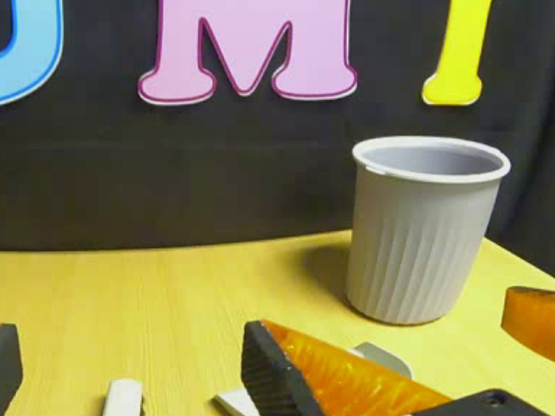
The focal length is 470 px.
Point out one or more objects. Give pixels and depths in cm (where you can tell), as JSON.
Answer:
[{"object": "dustpan", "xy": [240, 405]}, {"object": "garbage bin", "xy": [422, 227], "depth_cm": 56.9}, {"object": "bench", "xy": [64, 288], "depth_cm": 67.8}]

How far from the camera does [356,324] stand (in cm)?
65.8

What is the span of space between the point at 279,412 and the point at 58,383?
0.472 meters

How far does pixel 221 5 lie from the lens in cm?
60.7

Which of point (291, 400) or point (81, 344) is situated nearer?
point (291, 400)

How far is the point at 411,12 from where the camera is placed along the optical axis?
0.711 meters

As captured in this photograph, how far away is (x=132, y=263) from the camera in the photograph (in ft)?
2.561

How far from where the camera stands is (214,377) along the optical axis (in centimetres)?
53.8

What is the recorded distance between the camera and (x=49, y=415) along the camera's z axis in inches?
17.04

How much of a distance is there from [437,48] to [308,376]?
783mm

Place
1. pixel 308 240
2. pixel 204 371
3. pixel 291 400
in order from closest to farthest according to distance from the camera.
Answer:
pixel 291 400
pixel 204 371
pixel 308 240

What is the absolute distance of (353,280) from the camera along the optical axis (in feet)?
2.231

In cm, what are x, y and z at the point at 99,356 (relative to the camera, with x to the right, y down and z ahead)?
(-21.2, 22.7, 54.5)

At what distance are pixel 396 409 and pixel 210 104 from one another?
2.102 ft

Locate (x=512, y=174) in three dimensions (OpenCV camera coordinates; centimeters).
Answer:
(53.1, -5.3, 93.8)

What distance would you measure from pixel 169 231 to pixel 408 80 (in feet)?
1.678

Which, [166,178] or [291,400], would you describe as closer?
[291,400]

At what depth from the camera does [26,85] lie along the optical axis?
1.833 feet
